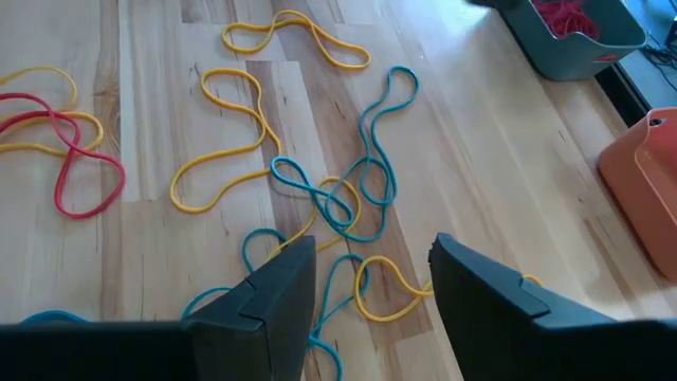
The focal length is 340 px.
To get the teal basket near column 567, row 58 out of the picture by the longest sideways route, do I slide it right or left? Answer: Left
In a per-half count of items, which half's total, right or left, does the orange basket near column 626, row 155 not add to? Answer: Left
